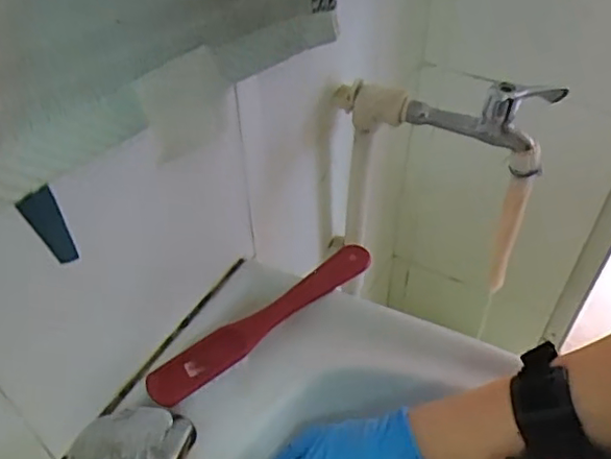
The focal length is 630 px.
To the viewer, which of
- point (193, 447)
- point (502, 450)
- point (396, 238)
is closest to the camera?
point (502, 450)

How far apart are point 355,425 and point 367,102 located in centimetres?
29.9

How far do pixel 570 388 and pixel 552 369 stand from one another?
0.016 metres

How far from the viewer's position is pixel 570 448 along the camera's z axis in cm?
36.3

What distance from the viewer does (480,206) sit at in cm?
99.9

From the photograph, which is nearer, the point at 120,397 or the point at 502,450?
the point at 502,450

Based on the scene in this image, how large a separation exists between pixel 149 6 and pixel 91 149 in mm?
47

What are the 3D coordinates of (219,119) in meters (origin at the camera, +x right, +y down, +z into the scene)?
(-0.029, -0.038, 0.214)

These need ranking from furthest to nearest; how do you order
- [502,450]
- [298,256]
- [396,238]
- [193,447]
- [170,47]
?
[396,238], [298,256], [193,447], [502,450], [170,47]

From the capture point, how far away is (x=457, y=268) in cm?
105.4

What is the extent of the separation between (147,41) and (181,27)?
1.2 centimetres

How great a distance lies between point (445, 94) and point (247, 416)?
0.524 m

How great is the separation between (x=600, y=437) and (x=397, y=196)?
65.0cm

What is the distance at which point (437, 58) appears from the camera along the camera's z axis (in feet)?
3.205

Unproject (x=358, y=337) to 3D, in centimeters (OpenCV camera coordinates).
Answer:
(4.4, 9.1, 52.6)

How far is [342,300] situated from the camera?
1.775ft

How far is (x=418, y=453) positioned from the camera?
0.408 meters

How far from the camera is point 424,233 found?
1028 millimetres

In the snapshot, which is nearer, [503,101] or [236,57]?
[236,57]

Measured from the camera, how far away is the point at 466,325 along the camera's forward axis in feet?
3.611

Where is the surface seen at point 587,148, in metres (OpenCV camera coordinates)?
(0.344, -0.099, 0.764)

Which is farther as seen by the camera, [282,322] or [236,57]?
[282,322]

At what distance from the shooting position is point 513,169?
1.884 ft
